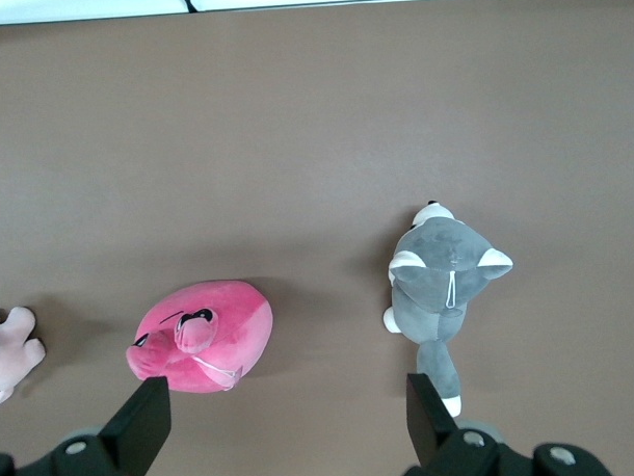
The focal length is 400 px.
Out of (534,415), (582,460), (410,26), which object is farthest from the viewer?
(534,415)

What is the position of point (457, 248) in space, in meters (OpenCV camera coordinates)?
(0.160, 0.012, 0.457)

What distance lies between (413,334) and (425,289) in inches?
4.19

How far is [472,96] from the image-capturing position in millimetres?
591

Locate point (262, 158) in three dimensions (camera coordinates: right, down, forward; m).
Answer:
(-0.082, -0.120, 0.606)

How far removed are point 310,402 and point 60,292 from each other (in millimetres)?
432

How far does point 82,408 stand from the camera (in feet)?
2.119

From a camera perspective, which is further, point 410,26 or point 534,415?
point 534,415

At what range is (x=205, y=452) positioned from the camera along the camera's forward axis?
2.123 ft

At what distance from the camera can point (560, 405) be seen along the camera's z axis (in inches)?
24.57

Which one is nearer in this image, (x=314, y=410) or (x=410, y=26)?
(x=410, y=26)

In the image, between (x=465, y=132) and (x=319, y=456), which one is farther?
(x=319, y=456)

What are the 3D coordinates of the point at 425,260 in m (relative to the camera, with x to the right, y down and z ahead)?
(0.125, 0.026, 0.462)

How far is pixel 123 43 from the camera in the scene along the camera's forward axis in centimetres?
60.0

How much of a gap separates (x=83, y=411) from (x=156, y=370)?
1.049ft

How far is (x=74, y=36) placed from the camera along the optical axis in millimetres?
602

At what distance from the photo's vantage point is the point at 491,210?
0.603 meters

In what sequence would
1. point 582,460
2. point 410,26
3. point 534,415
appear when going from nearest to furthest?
point 582,460 < point 410,26 < point 534,415

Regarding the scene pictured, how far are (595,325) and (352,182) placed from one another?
1.416ft

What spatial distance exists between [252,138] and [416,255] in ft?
1.002

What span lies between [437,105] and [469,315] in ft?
1.053

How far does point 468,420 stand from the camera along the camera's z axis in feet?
2.067

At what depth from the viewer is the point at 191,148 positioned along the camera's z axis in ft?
1.995
